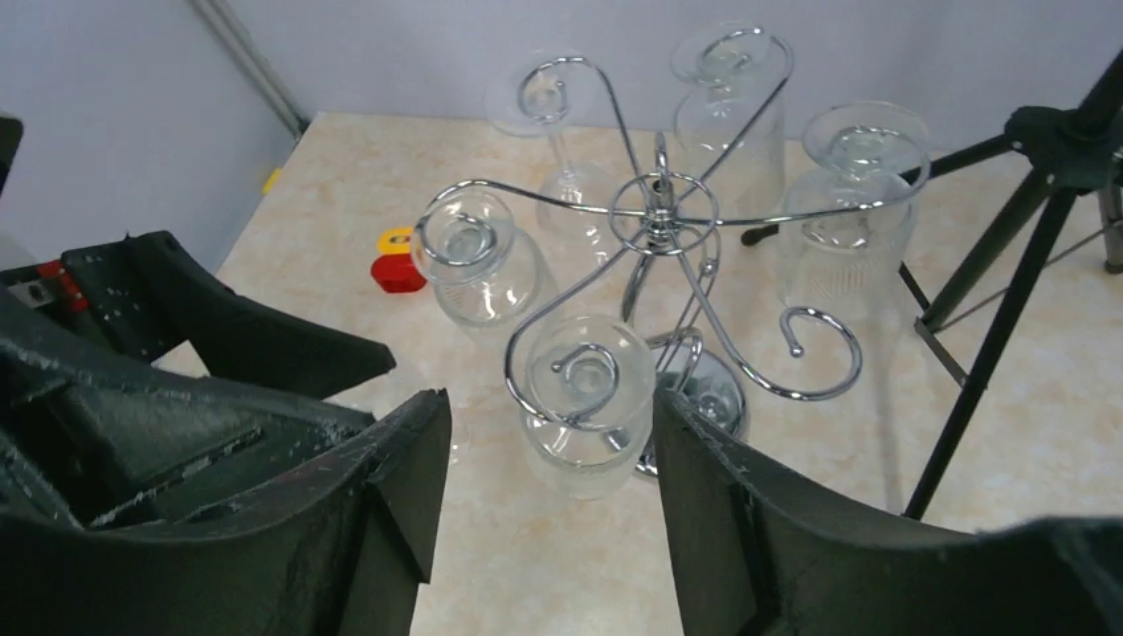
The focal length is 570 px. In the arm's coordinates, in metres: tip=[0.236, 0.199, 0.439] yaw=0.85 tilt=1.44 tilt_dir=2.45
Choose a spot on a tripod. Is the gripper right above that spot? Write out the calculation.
Tripod: at (1070, 139)
Going straight down, the gripper lands at: (649, 598)
Offset right in the picture ≈ 0.283 m
Offset up in the picture ≈ 0.206 m
Picture right, in the arm's axes = (cos(yaw), sin(yaw)) = (cos(0.85), sin(0.85)) = (0.660, 0.751)
Picture up, in the arm's axes = (-sin(yaw), cos(yaw)) = (-0.751, 0.660)
Move = offset right × picture right + offset up × picture up = 0.283 × (0.660, 0.751) + 0.206 × (-0.751, 0.660) = (0.032, 0.348) m
New position = tip + move = (0.236, 0.199) + (0.032, 0.348) = (0.268, 0.547) m
Length of the move = √(0.032² + 0.348²) = 0.349 m
Lined up (within 0.02 m)? 0.349 ≥ 0.02, so no
